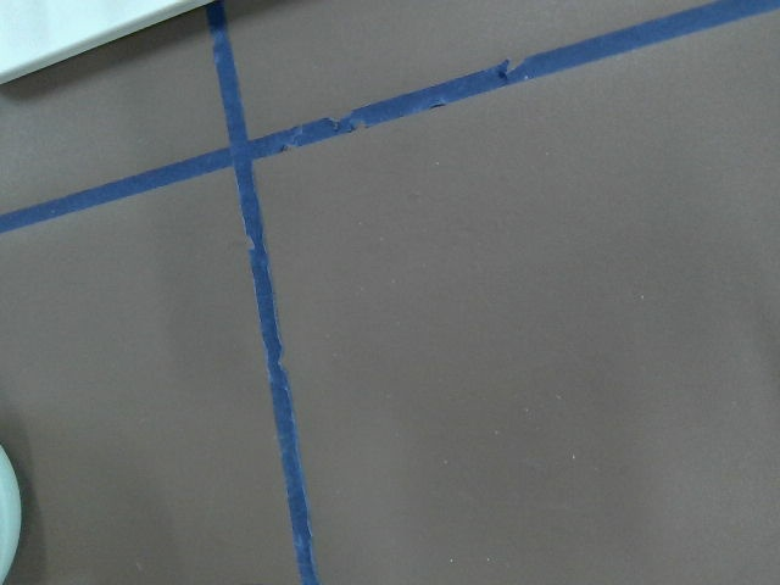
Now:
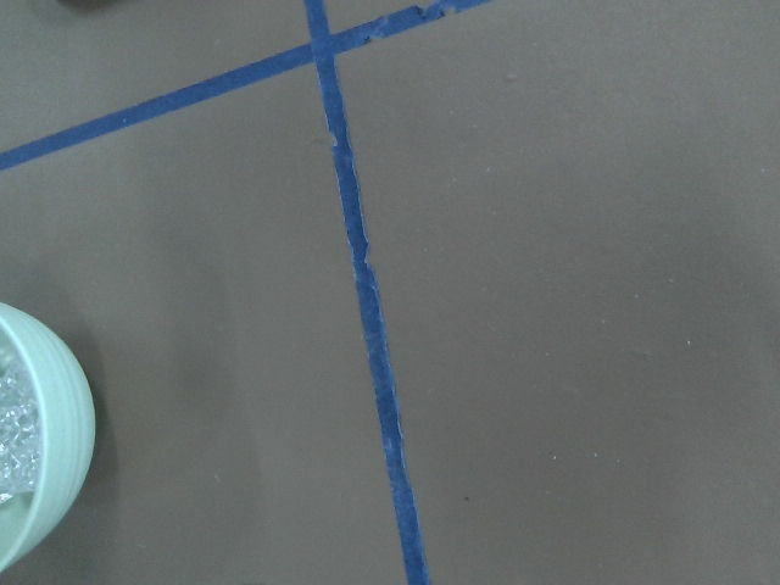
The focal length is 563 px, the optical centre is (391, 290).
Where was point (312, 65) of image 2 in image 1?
[231, 168]
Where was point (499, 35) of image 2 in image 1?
[404, 152]
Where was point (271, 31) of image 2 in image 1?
[192, 133]
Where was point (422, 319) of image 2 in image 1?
[331, 422]
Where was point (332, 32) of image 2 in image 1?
[250, 138]
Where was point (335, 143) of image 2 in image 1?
[252, 246]
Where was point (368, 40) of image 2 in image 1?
[284, 148]
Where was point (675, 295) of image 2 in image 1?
[562, 411]
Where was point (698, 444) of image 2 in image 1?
[581, 553]
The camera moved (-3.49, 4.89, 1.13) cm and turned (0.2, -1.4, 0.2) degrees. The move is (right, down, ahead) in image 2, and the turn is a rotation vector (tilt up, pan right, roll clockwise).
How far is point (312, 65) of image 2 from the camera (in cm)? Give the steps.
Match in image 1: (231, 168)
Lens distortion: small
With the camera's turn undone = (231, 168) rotated by (-0.2, 1.4, -0.2) degrees = (245, 171)
Disparity in y = 171 - 65 = 106 px
Pixels from centre = 171 - 290 = -119 px
Depth = (focal length * move down - pixels from centre * move ahead) / disparity = (563 * 4.89 - (-119) * 1.13) / 106 = (2753.07 - (-134.47)) / 106 = 2887.54 / 106 = 27.2 cm
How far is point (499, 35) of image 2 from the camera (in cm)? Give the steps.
Match in image 1: (404, 152)
Lens distortion: small
With the camera's turn undone = (404, 152) rotated by (-0.2, 1.4, -0.2) degrees = (417, 154)
Disparity in y = 154 - 35 = 119 px
Pixels from centre = 154 - 290 = -136 px
Depth = (focal length * move down - pixels from centre * move ahead) / disparity = (563 * 4.89 - (-136) * 1.13) / 119 = (2753.07 - (-153.68)) / 119 = 2906.75 / 119 = 24.4 cm
